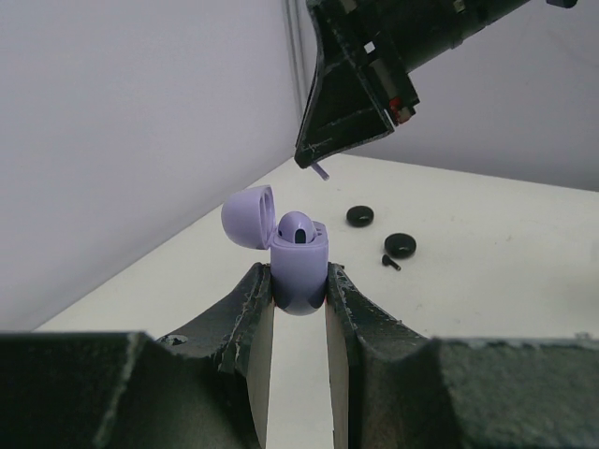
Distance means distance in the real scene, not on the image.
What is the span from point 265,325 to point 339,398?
0.035 metres

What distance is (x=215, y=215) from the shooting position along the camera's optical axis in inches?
29.47

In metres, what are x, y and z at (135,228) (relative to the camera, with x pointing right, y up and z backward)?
(-0.298, -0.001, -0.661)

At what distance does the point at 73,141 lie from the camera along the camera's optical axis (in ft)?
1.788

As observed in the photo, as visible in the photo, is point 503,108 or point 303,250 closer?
point 303,250

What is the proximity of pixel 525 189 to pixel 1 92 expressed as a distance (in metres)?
0.837

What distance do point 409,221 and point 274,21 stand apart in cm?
54.2

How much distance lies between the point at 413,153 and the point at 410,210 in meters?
0.244

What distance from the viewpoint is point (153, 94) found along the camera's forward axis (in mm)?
630

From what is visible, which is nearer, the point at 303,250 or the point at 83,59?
the point at 303,250

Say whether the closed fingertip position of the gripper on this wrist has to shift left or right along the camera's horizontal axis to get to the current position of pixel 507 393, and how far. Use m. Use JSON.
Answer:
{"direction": "right", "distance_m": 0.018}

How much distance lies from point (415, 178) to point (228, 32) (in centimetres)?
47.9

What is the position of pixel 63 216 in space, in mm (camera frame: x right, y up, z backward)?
(-364, 18, -558)

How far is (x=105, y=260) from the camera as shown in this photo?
628 millimetres

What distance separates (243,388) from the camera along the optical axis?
7.6 centimetres

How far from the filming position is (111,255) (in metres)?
0.637

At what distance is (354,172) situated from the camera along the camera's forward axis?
82.8 centimetres

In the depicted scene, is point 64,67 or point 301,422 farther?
point 64,67

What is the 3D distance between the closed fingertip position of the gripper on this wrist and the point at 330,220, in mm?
533

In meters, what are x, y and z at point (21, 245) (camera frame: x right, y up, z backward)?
(-0.401, -0.025, -0.522)

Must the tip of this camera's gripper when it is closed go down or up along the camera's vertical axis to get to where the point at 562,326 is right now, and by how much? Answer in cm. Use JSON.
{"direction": "down", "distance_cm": 9.8}

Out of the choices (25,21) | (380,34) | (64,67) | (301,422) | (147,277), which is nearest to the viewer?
(380,34)

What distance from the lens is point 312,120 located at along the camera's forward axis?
26.8 centimetres

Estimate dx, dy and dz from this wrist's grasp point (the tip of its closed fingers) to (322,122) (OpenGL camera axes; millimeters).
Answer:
(16, 96, -119)

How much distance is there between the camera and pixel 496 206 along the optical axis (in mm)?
646

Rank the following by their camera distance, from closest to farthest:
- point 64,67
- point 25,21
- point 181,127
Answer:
1. point 25,21
2. point 64,67
3. point 181,127

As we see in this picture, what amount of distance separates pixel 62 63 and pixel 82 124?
8.6 centimetres
